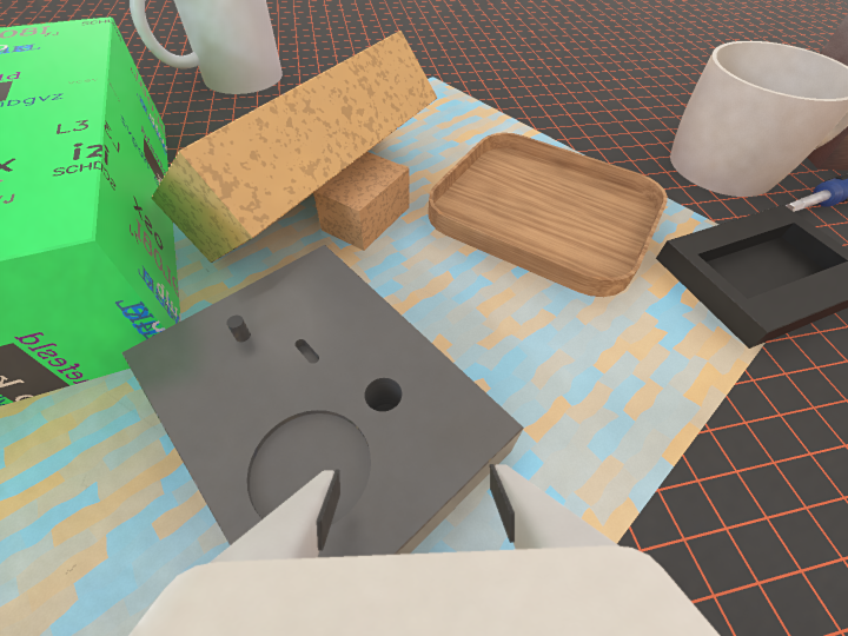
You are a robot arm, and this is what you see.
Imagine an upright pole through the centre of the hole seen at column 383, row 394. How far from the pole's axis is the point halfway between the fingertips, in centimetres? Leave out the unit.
4.4
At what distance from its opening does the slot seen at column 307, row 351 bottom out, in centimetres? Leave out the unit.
0.5
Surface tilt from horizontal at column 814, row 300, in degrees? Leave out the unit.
0
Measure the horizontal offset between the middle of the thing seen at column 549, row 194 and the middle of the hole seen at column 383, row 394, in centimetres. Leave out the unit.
18.7
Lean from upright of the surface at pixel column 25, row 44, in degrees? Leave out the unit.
90
